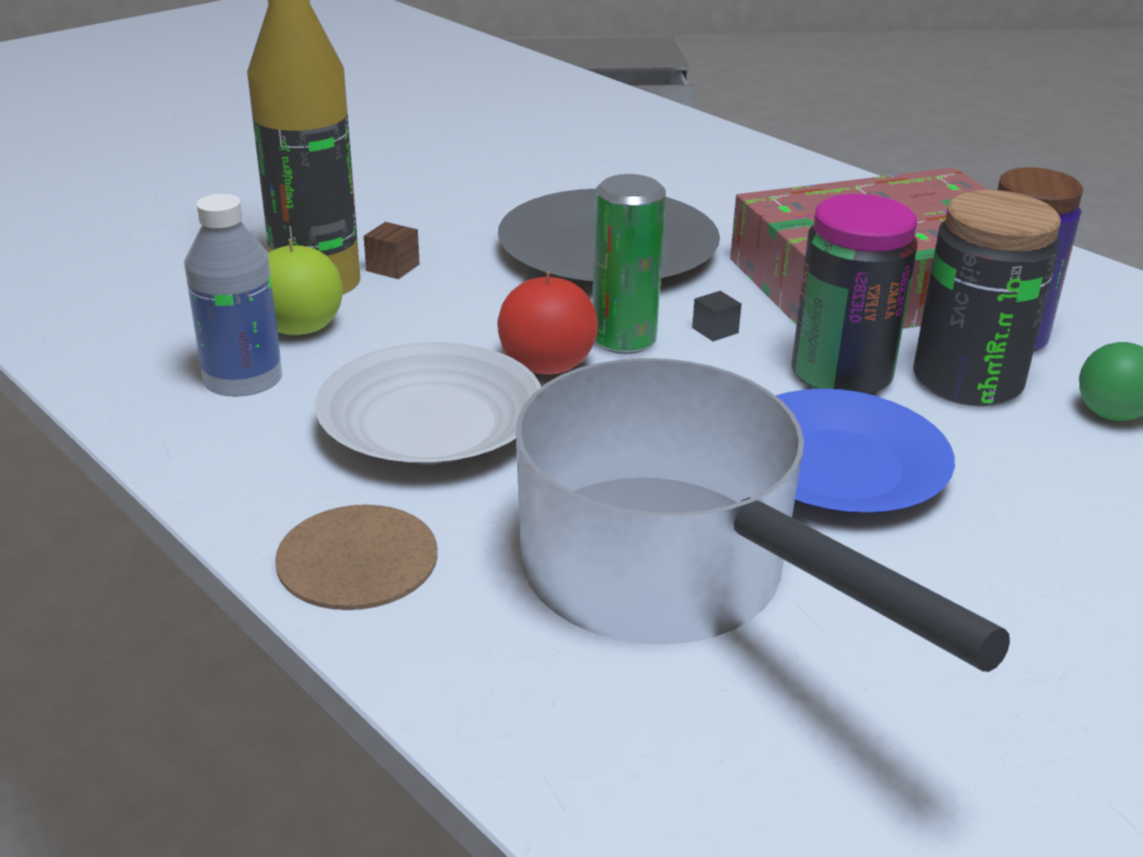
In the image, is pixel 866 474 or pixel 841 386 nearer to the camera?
pixel 866 474

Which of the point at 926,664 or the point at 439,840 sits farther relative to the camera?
the point at 439,840

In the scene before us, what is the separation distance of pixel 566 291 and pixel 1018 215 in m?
0.33

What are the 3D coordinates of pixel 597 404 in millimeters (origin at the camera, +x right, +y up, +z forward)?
(17, 16, 846)

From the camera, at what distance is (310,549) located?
0.81 meters

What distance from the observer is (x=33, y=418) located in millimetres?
981

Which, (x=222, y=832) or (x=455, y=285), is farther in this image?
(x=222, y=832)

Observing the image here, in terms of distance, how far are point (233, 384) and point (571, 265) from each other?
33.6 cm

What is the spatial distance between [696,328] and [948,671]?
0.41 metres

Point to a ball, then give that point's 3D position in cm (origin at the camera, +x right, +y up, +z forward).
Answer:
(1113, 381), at (38.9, 3.4, 93.1)

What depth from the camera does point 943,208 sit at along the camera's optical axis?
3.704 ft

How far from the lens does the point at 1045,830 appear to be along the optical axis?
644 millimetres

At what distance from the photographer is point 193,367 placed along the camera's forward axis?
3.299 feet

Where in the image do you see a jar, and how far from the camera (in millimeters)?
(854, 292), 931 millimeters

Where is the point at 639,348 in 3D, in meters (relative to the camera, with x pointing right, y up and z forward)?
(0.054, 0.063, 1.030)

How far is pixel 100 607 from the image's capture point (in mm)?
1959

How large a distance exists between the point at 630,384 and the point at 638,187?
0.664 feet

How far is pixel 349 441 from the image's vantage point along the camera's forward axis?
887mm

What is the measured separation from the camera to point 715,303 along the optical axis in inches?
41.39
